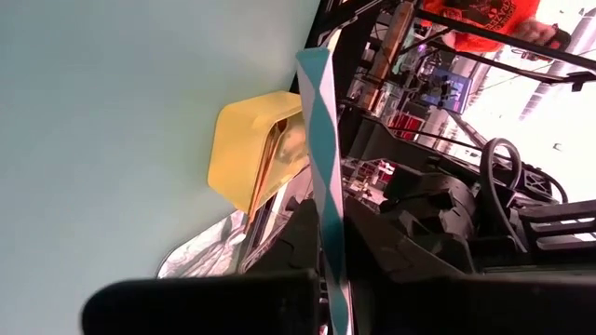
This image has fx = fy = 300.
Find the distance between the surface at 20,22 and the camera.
14.7 cm.
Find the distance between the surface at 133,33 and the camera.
20.3 cm.
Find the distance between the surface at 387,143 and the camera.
45.3 cm.
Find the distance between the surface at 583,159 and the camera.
321.1 cm.
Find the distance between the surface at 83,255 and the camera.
24.3 cm.
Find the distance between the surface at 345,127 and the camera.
47.3 cm.
